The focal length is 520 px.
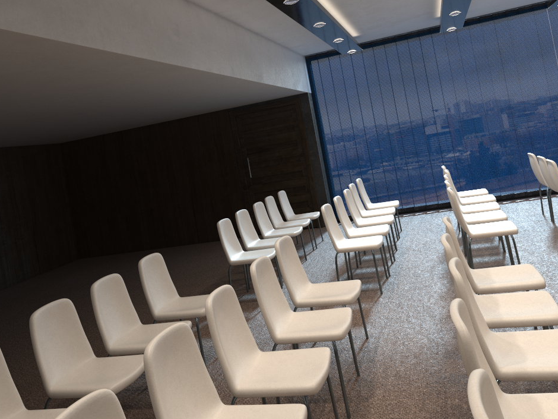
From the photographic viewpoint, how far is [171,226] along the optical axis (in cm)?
1046

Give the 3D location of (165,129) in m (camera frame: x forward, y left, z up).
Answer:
(10.15, 2.25, 1.56)

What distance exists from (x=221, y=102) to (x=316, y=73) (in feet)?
6.77

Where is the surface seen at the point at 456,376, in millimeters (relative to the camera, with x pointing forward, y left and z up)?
(3434, -1099, -1018)

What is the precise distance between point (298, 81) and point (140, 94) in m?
3.59

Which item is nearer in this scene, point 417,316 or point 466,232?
point 417,316

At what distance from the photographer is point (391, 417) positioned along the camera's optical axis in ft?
10.2

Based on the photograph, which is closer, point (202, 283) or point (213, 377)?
point (213, 377)

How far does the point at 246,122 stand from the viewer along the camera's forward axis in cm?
973

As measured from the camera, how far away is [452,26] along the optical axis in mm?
7620

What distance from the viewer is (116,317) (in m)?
3.88

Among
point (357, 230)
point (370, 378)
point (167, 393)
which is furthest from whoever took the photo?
point (357, 230)

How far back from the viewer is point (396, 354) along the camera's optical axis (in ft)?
12.8

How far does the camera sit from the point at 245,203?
9.94 m

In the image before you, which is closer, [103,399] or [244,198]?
[103,399]

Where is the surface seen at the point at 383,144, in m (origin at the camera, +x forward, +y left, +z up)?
(9.25, -1.88, 1.15)

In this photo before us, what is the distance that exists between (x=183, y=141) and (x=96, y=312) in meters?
6.78

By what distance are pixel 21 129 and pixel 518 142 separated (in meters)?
7.75

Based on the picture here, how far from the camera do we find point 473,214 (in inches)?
231

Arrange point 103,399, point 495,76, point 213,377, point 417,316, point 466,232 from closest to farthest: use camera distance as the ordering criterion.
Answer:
point 103,399
point 213,377
point 417,316
point 466,232
point 495,76

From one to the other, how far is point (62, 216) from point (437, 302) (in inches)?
331

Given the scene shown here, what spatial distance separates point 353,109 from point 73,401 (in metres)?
6.72

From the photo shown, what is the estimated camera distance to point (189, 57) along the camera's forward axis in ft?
15.5
